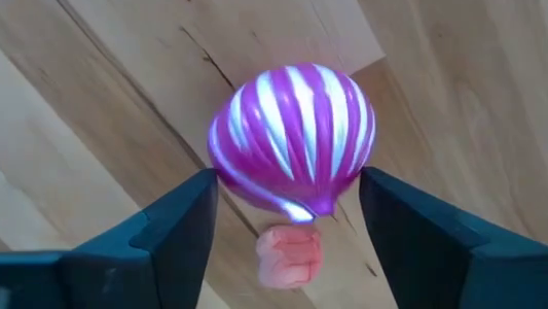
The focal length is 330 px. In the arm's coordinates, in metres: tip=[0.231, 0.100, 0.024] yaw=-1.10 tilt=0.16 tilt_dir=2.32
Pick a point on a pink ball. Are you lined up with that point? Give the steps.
Pink ball: pixel (292, 130)
Where the gripper would land: (290, 181)
Gap right in the picture ≈ 0.000 m
Gap up in the picture ≈ 0.022 m
Picture right, in the arm's axes = (cos(yaw), sin(yaw)) = (cos(-1.10), sin(-1.10)) = (0.454, -0.891)
Picture up, in the arm's axes = (-sin(yaw), cos(yaw)) = (0.891, 0.454)
Move = gap right * picture right + gap up * picture up = 0.000 * (0.454, -0.891) + 0.022 * (0.891, 0.454) = (0.020, 0.010) m
New position = tip + move = (0.231, 0.100) + (0.020, 0.010) = (0.251, 0.110) m
Distance to move = sqrt(0.020^2 + 0.010^2) = 0.022 m
Lined up (within 0.02 m)? 0.022 >= 0.02, so no
